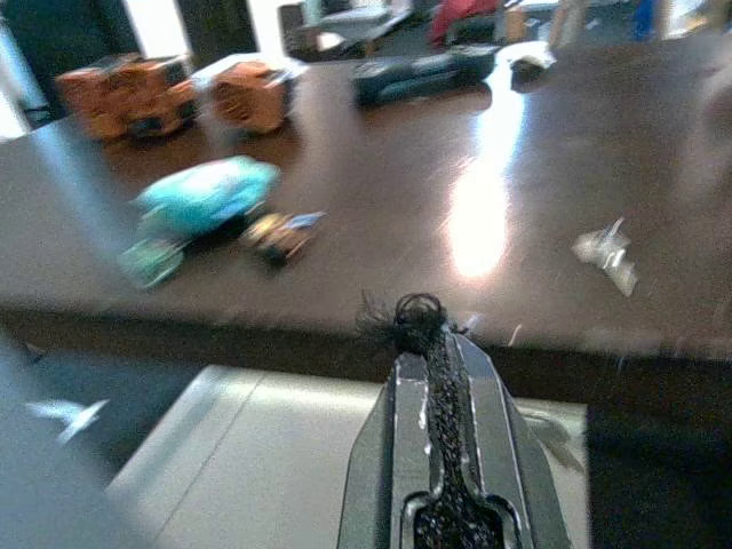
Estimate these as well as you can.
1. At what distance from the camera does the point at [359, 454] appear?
7.8 centimetres or so.
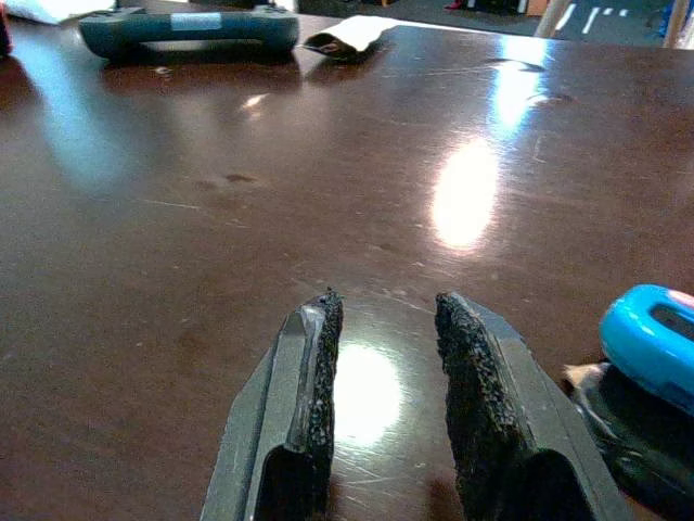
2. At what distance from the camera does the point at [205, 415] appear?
14.3 centimetres or so.
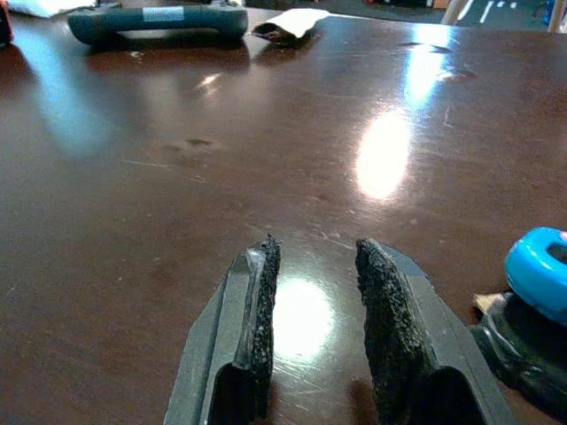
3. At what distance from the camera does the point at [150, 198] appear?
21.3 centimetres or so.
